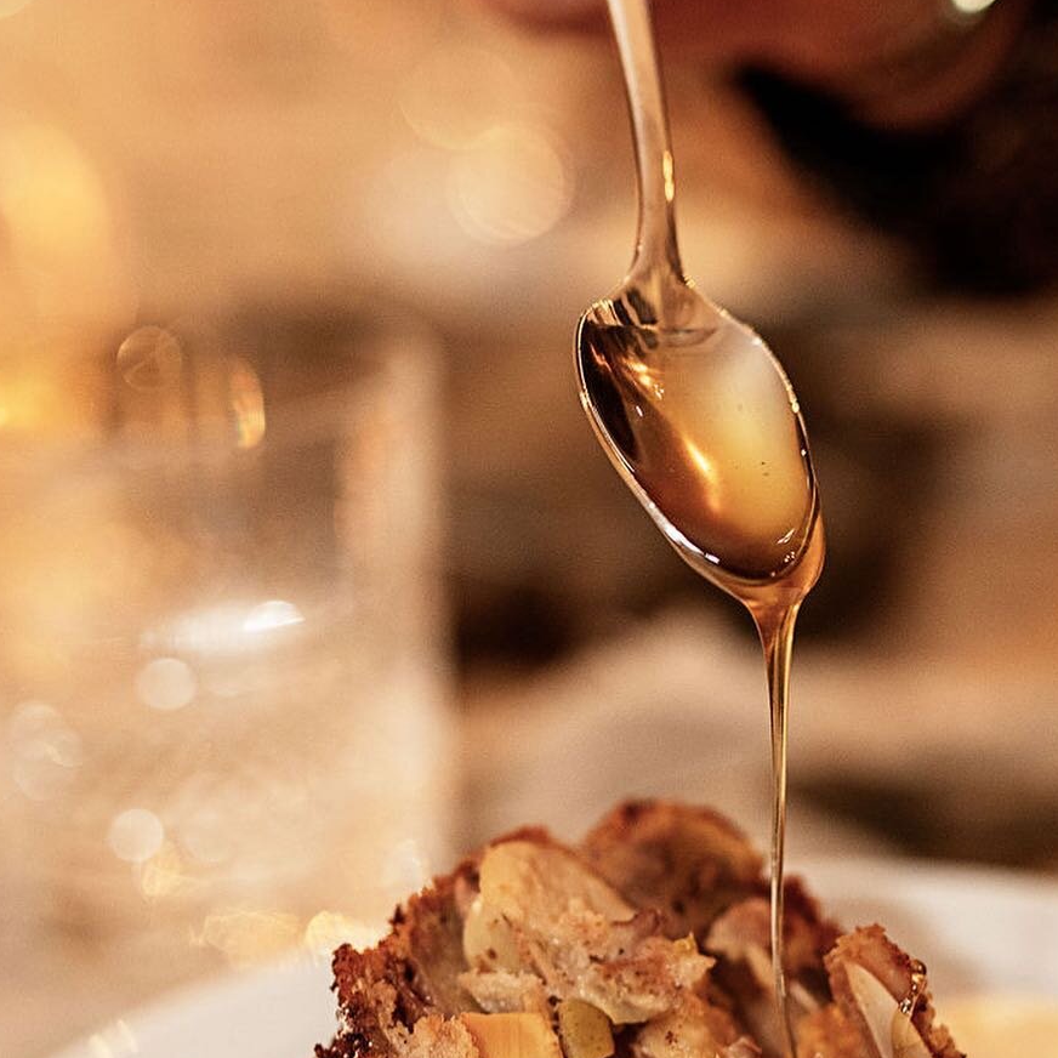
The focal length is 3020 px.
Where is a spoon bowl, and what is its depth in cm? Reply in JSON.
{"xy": [706, 437], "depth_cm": 35.2}
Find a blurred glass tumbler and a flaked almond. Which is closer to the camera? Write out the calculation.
Blurred glass tumbler: pixel (214, 635), depth ≈ 49.9 cm
Flaked almond: pixel (898, 1052), depth ≈ 33.2 cm
Comparison: 33.2 < 49.9
Closer: flaked almond
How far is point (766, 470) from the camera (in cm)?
34.8
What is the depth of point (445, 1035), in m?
0.327
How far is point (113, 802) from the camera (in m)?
0.492
